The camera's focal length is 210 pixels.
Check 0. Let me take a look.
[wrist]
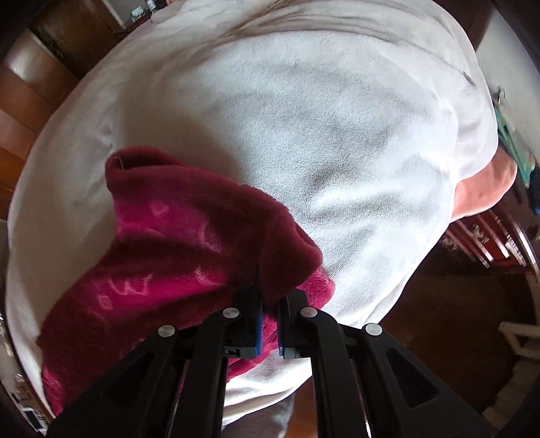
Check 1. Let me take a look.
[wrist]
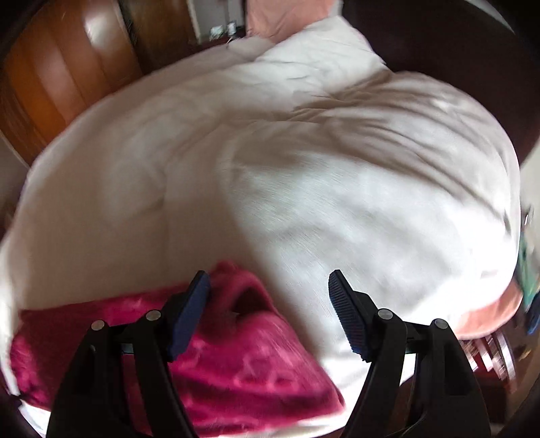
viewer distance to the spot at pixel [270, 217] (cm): 19.0
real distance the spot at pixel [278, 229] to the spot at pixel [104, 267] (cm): 28.7
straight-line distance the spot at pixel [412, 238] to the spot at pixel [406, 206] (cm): 2.9
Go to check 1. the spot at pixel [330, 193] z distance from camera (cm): 18.1
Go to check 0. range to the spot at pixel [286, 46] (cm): 14.2
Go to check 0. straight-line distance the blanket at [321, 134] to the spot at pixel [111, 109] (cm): 37.1
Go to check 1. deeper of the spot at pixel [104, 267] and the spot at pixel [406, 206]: spot at pixel [104, 267]
